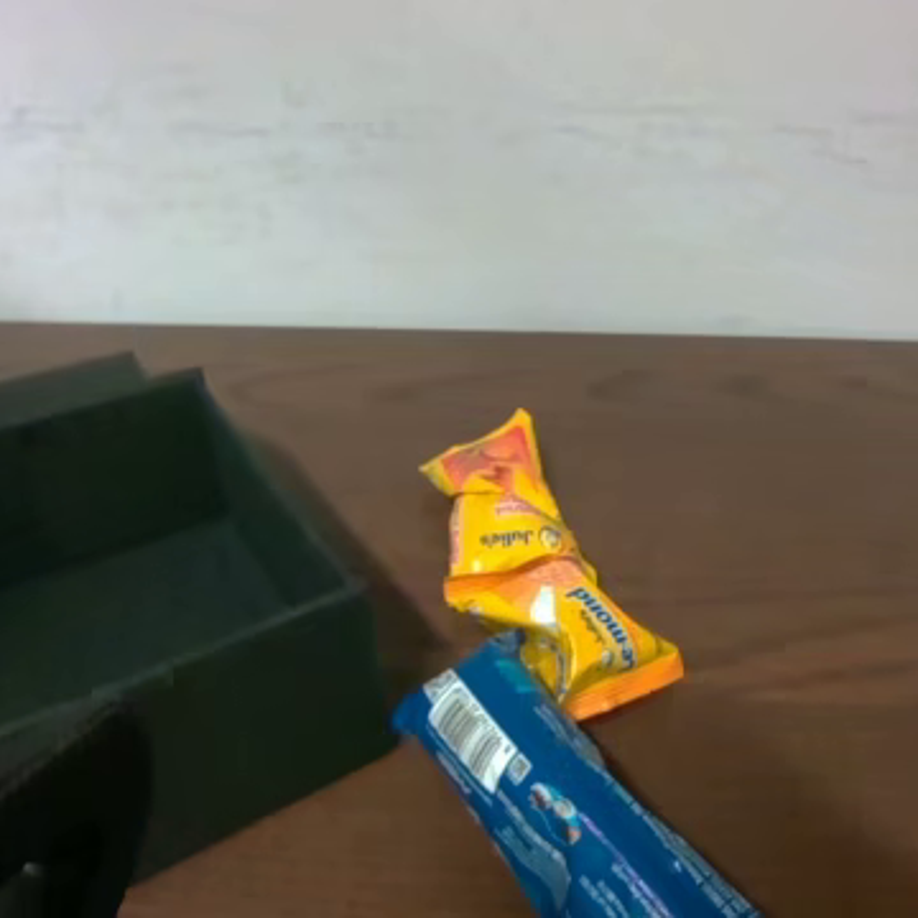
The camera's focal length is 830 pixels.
To center on the blue packet at (600, 858), the arm must translate right.
Centering the tool tip on the yellow-orange packet at (521, 585) calls for a sideways translation of 0.6 cm left.
The camera is separated from the blue packet at (600, 858) by 21.8 cm.
